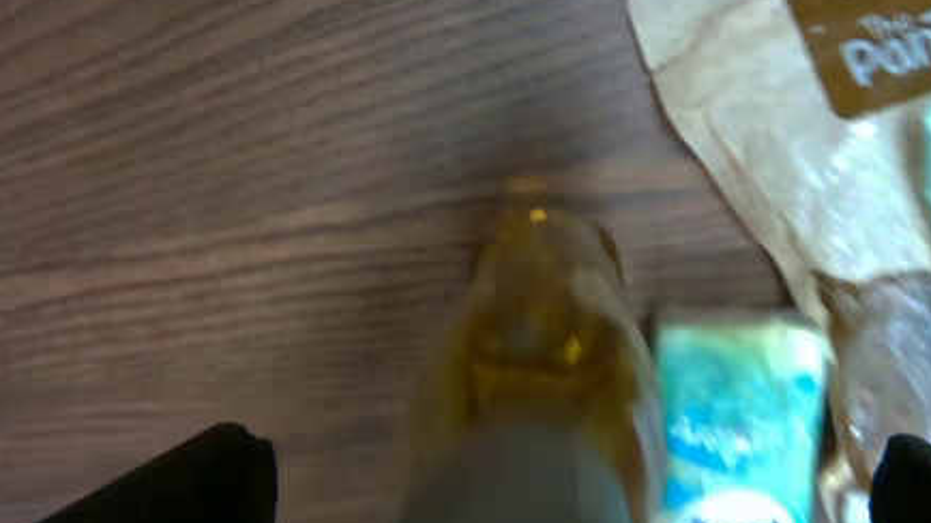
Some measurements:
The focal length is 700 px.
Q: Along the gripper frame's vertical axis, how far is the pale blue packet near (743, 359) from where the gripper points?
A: 5.4 centimeters down
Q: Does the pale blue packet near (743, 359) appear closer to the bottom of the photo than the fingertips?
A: no
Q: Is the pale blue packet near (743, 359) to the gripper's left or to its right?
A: right
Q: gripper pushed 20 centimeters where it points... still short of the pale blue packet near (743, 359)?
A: no
